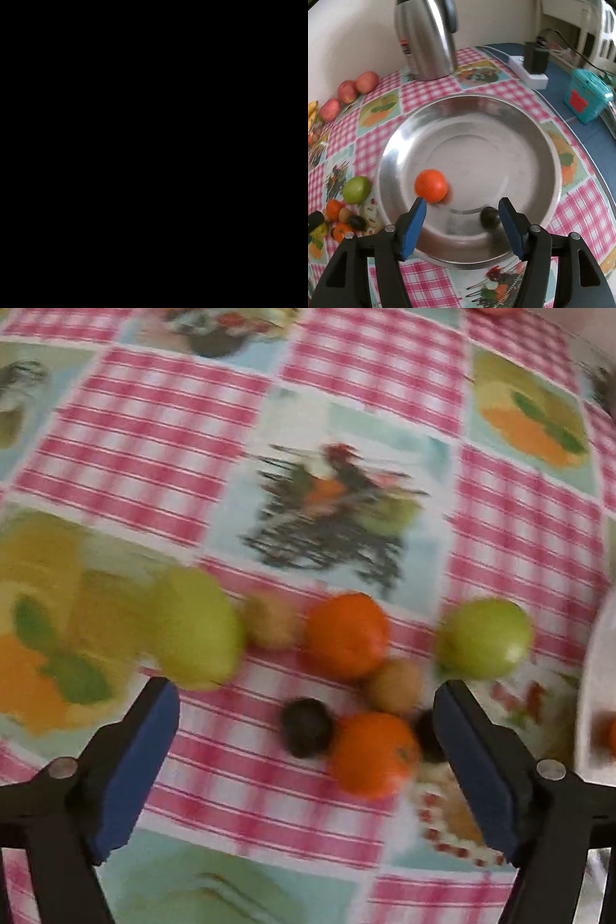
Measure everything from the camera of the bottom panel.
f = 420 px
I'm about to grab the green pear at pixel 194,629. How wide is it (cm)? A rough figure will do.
Something like 4 centimeters.
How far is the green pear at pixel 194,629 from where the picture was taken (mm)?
It's about 154 millimeters away.
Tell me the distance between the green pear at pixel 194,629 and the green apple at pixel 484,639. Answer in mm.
Roughly 121 millimeters.
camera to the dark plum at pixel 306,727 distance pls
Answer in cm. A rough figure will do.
Maybe 16 centimeters.
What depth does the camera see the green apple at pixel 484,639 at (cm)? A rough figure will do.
About 17 centimeters from the camera.
